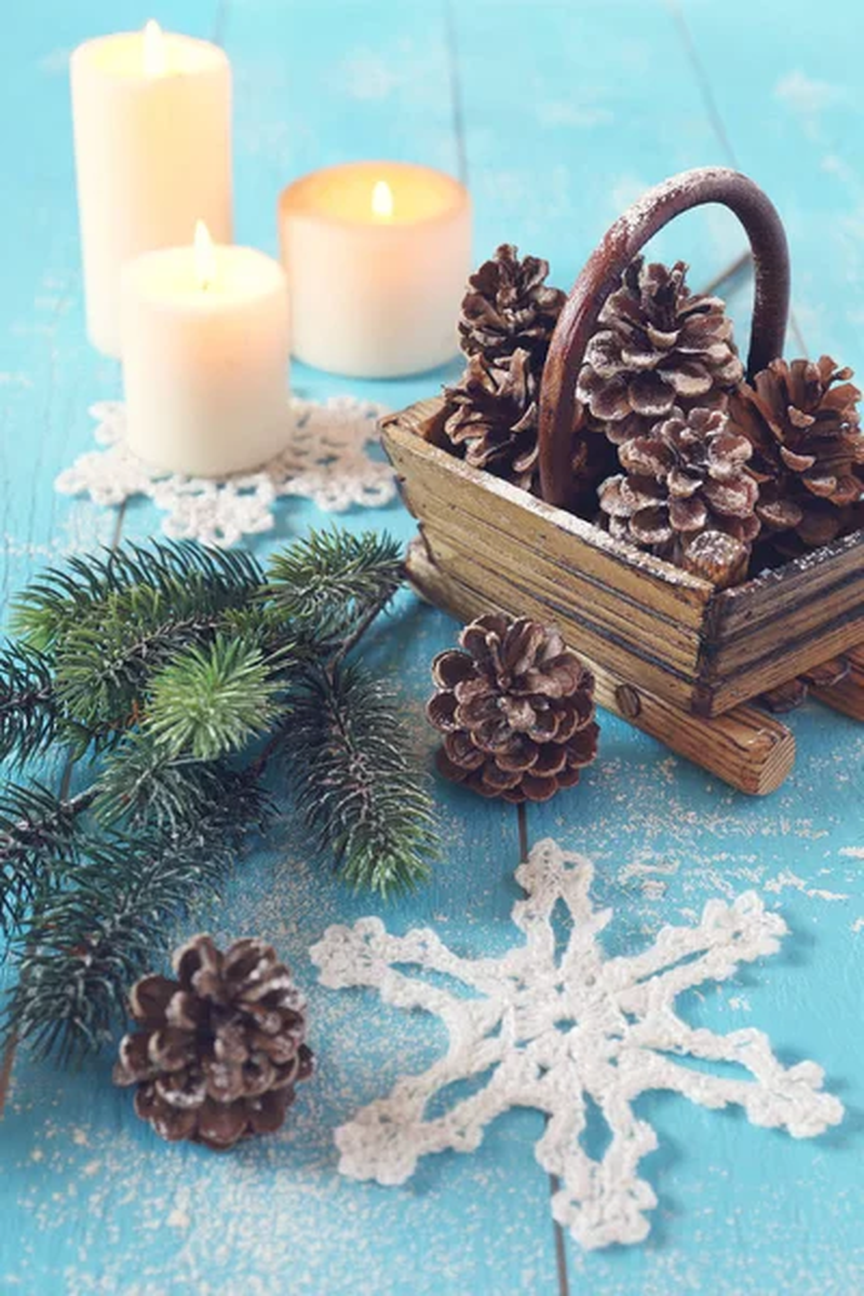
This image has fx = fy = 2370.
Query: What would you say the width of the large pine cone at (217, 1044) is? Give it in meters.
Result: 0.042
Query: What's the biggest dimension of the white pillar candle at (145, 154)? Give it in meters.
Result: 0.115
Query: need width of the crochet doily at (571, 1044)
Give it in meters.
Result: 0.123
